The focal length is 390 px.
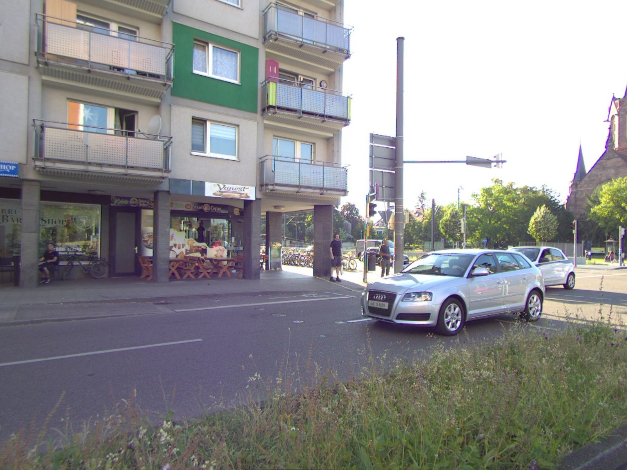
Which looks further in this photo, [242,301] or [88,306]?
[242,301]

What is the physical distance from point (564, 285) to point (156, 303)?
14.3 m

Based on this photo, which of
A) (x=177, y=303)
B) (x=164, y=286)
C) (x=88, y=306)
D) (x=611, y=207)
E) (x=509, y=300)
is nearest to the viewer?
(x=509, y=300)

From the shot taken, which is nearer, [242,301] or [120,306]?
[120,306]

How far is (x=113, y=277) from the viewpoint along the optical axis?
44.2ft

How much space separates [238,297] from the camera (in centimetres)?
1084

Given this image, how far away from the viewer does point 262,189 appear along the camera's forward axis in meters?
14.9

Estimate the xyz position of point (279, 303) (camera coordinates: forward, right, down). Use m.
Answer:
(9.53, -0.86, 1.64)

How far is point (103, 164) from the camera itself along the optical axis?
11.2 meters

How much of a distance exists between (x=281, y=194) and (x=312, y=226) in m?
2.43

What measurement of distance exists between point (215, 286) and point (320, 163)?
6.48m

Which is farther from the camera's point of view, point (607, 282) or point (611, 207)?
point (611, 207)

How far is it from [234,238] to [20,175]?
36.2ft

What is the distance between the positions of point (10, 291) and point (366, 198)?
40.4 ft

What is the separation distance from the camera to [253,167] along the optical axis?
49.1ft

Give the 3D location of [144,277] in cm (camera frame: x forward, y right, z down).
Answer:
(1374, -619, 148)

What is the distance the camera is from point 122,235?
1484 cm

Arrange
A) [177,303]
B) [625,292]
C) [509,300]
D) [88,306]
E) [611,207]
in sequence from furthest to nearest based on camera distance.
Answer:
[611,207] → [625,292] → [177,303] → [88,306] → [509,300]

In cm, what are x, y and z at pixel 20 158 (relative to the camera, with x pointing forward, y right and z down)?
(1069, -845, -212)

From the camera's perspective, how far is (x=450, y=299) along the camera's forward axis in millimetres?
6605

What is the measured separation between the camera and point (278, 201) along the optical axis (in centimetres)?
1717

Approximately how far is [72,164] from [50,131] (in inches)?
39.1

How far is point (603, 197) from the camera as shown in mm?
74688
